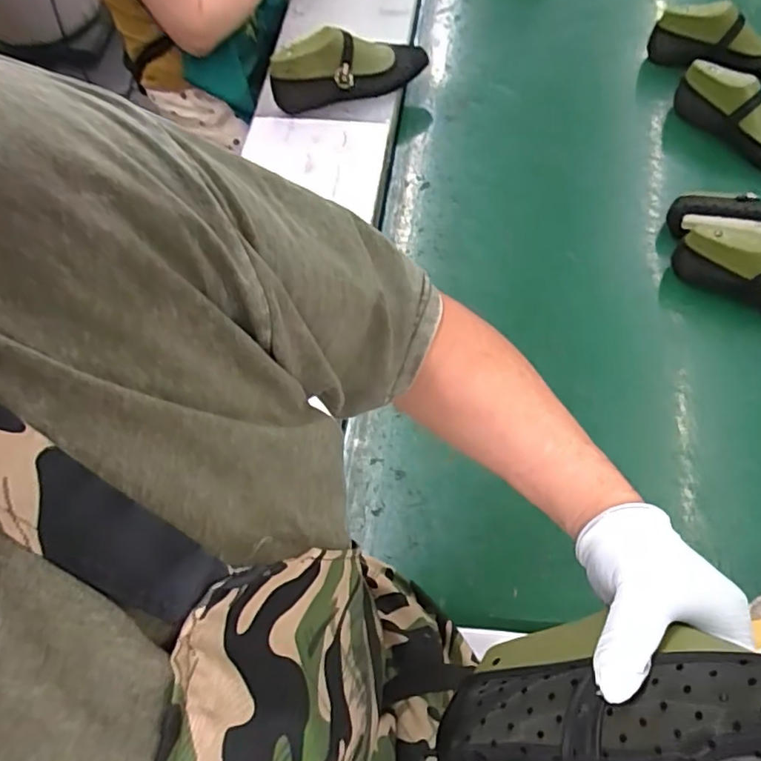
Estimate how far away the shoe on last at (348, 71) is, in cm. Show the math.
Edges: (269, 84), (423, 48)
True span ~ 28.7 cm
Span in the image = sqrt((423 - 269)**2 + (84 - 48)**2) = 158 px
Focal length ~ 590 px
Distance = focal length * true span / span in the image = 590 * 28.7 / 158 = 107.2 cm
